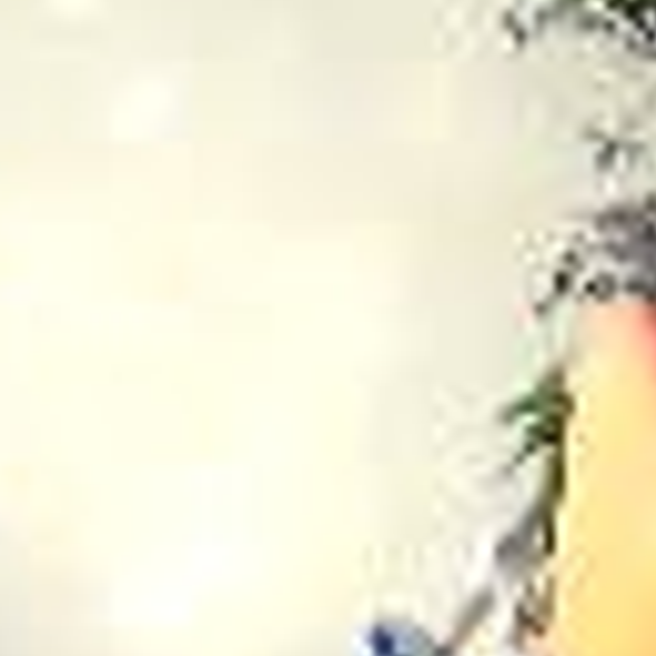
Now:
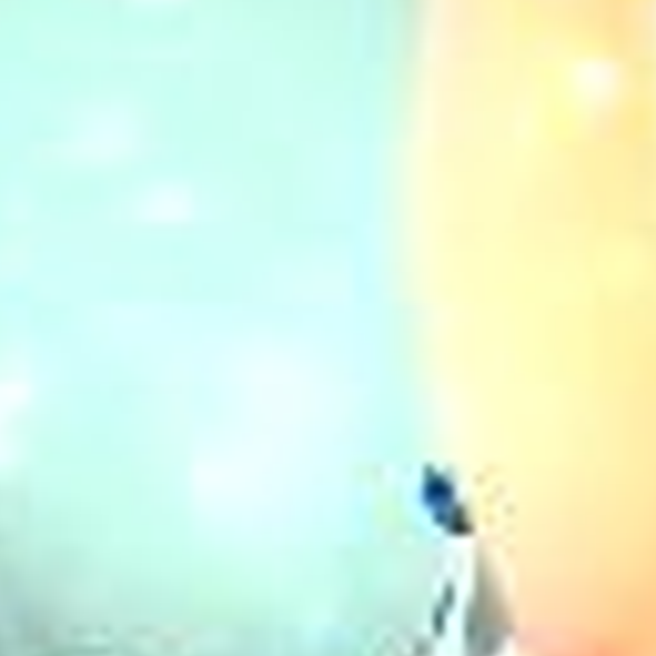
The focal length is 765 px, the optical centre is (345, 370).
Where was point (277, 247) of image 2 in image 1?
[242, 401]
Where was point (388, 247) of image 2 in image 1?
[343, 410]
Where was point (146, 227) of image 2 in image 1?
[121, 371]
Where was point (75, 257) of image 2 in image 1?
[50, 389]
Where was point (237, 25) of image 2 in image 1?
[225, 207]
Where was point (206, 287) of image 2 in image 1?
[172, 430]
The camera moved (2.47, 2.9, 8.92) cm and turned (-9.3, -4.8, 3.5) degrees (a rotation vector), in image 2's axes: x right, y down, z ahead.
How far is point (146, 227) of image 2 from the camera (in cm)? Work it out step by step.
Same point in image 1: (121, 371)
Lens distortion: small
Corrected for the turn = (121, 371) rotated by (9.3, 4.8, -3.5) degrees = (184, 259)
Shift in x = 184 - 146 = 38 px
Pixels from centre = 184 - 345 = -161 px
Depth = (focal length * move right - pixels from centre * move ahead) / shift = (765 * 2.47 - (-161) * 8.92) / 38 = (1889.55 - (-1436.12)) / 38 = 3325.67 / 38 = 87.5 cm
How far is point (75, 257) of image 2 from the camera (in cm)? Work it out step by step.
Same point in image 1: (50, 389)
Lens distortion: too large to triangulate
Estimated depth ~ 97.0 cm
